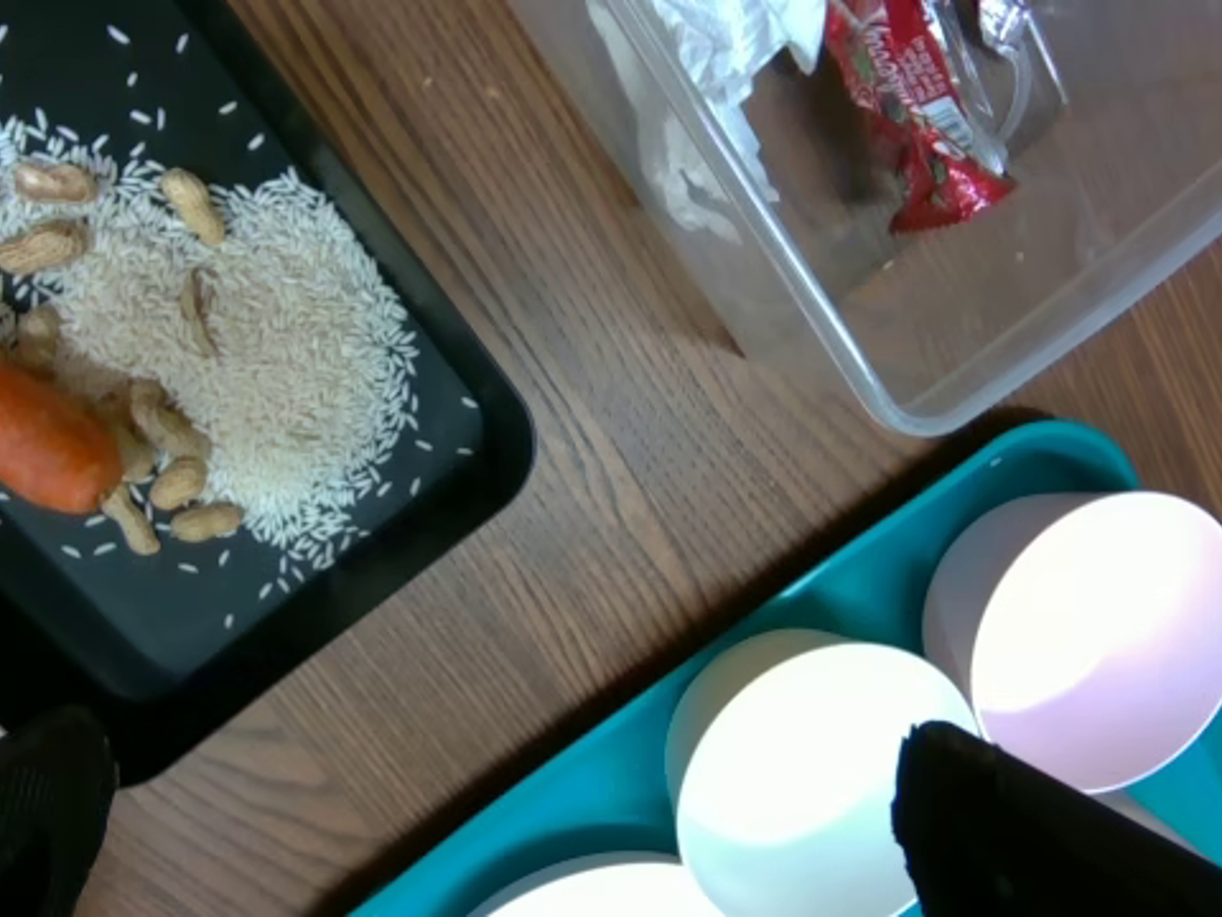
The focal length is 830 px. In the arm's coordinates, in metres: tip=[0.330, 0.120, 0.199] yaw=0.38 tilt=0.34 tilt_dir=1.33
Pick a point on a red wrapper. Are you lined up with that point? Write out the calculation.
Red wrapper: at (887, 47)
Where the gripper would land: (389, 453)
Offset right in the image ≈ 0.150 m
Offset up in the image ≈ 0.131 m
Image right, in the arm's axes = (cos(yaw), sin(yaw)) = (cos(0.38), sin(0.38)) = (0.929, 0.371)
Image up, in the arm's axes = (-sin(yaw), cos(yaw)) = (-0.371, 0.929)
Move = offset right · image right + offset up · image up = 0.150 · (0.929, 0.371) + 0.131 · (-0.371, 0.929) = (0.091, 0.177) m
New position = tip + move = (0.330, 0.120) + (0.091, 0.177) = (0.421, 0.297) m
Length of the move = √(0.091² + 0.177²) = 0.199 m
Lined up (within 0.02 m)? 0.199 ≥ 0.02, so no
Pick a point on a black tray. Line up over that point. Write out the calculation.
Black tray: at (54, 632)
Where the gripper would land: (389, 453)
Offset right in the image ≈ -0.116 m
Offset up in the image ≈ -0.060 m
Image right, in the arm's axes = (cos(yaw), sin(yaw)) = (cos(0.38), sin(0.38)) = (0.929, 0.371)
Image up, in the arm's axes = (-sin(yaw), cos(yaw)) = (-0.371, 0.929)
Move = offset right · image right + offset up · image up = -0.116 · (0.929, 0.371) + (-0.060) · (-0.371, 0.929) = (-0.086, -0.099) m
New position = tip + move = (0.330, 0.120) + (-0.086, -0.099) = (0.244, 0.021) m
Length of the move = √((-0.086)² + (-0.099)²) = 0.131 m
Lined up before the move (within 0.02 m)? 0.131 ≥ 0.02, so no
